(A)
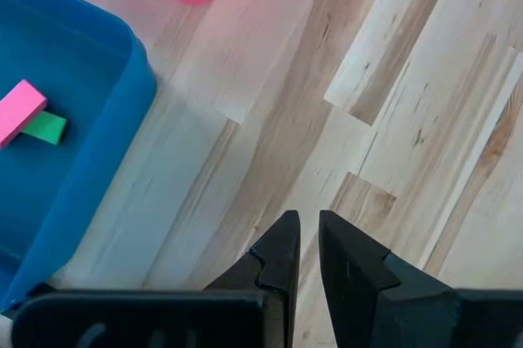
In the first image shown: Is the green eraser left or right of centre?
left

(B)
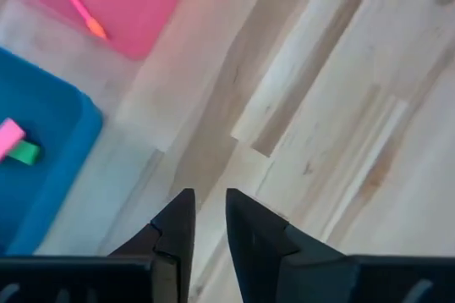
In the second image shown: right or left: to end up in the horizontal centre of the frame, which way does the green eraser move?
right

